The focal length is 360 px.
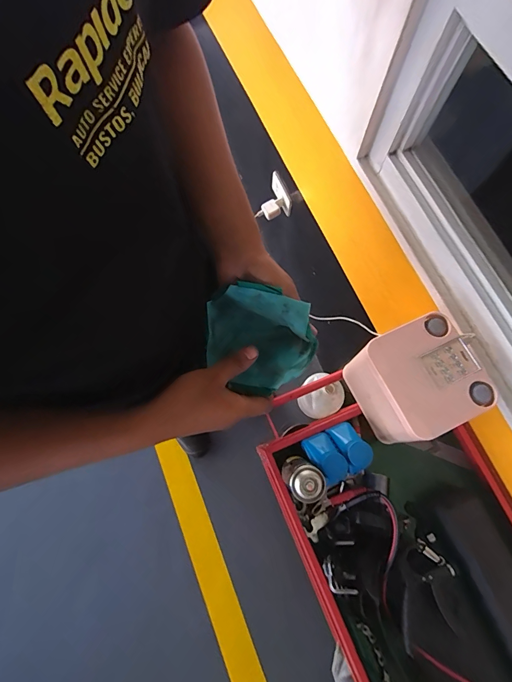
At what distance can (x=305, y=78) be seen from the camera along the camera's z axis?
0.706 meters

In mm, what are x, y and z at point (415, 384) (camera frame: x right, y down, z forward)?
(221, 60, 500)

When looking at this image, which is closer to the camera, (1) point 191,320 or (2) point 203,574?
(1) point 191,320

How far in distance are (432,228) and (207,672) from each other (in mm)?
1764

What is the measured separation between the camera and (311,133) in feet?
2.593

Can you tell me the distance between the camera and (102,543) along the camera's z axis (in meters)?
1.898

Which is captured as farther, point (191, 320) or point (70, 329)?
point (191, 320)

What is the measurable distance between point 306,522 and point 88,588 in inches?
63.97

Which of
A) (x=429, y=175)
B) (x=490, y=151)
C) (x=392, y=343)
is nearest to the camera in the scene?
(x=392, y=343)

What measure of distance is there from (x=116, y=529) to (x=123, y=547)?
108 mm

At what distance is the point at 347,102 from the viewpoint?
617 millimetres

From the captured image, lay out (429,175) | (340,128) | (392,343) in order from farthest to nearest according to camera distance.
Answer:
(340,128) > (429,175) > (392,343)

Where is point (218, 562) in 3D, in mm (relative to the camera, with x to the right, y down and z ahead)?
(-130, 763, 1238)

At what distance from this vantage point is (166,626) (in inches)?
62.07

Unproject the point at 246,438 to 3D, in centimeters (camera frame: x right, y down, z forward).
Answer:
(-3.6, 38.6, 141.8)

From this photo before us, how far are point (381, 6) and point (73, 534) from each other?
230.3cm

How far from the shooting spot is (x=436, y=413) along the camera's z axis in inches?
18.93

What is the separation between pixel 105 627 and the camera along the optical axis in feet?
4.995

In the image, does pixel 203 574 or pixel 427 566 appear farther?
pixel 203 574

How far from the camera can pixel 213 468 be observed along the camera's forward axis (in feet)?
4.463

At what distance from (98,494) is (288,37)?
7.468 feet

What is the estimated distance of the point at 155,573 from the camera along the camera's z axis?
1.828 m

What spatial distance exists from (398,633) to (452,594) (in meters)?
0.112
